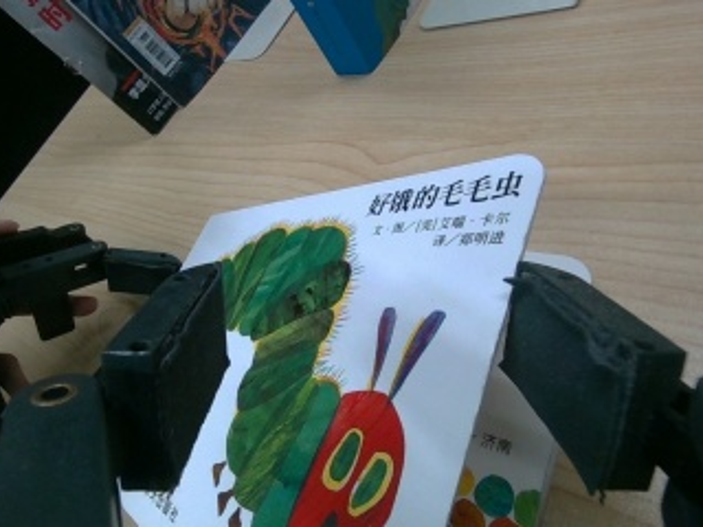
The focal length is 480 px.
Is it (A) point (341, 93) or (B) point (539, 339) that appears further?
(A) point (341, 93)

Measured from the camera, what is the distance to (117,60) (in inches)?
13.33

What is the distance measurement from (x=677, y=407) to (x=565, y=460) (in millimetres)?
75

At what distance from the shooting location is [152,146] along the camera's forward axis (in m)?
0.364

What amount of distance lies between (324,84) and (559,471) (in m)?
0.237

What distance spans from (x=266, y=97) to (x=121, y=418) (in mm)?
281

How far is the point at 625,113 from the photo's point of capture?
182mm

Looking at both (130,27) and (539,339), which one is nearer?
(539,339)

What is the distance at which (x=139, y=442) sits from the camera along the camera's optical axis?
2.63 inches

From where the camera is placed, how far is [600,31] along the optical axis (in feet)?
0.682

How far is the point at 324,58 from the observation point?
303 mm

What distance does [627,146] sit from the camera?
175 millimetres

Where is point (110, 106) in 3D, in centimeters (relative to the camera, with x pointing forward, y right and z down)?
(45.2, -23.5, -15.4)

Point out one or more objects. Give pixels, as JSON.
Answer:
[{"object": "lifted cover", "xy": [356, 330]}]

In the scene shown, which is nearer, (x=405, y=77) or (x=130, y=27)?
(x=405, y=77)

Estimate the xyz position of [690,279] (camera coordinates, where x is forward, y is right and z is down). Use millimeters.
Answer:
(144, 99, 5)

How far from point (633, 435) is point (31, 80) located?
0.895 meters

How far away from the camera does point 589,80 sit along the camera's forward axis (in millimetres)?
197
